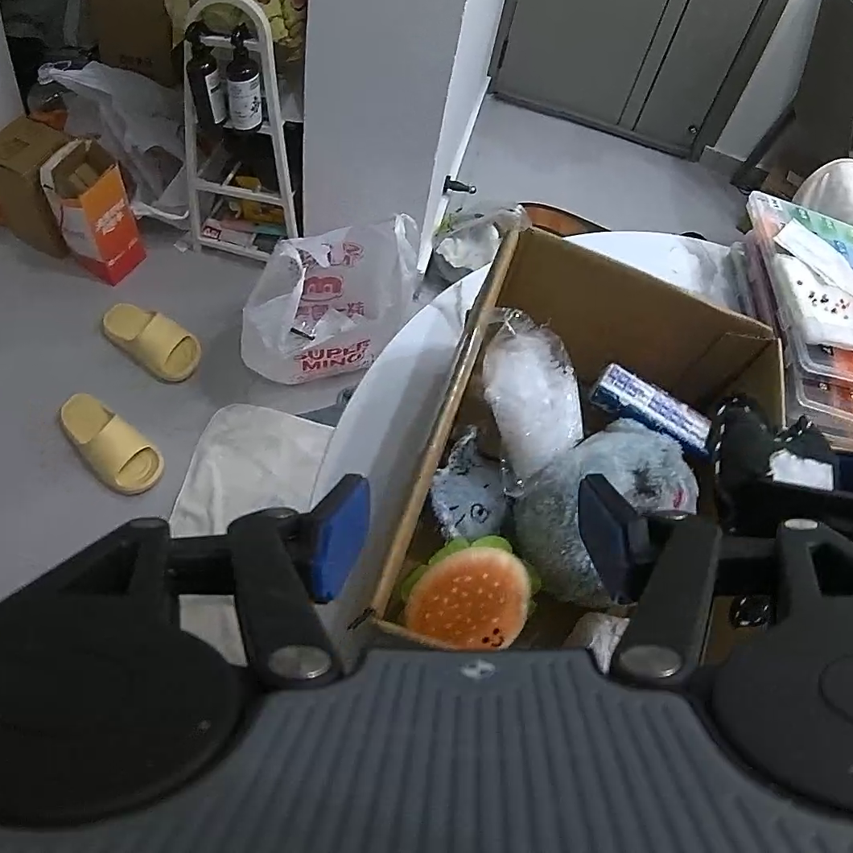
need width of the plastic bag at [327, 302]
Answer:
I'd say 300 millimetres.
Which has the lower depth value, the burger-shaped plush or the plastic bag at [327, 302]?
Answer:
That would be the burger-shaped plush.
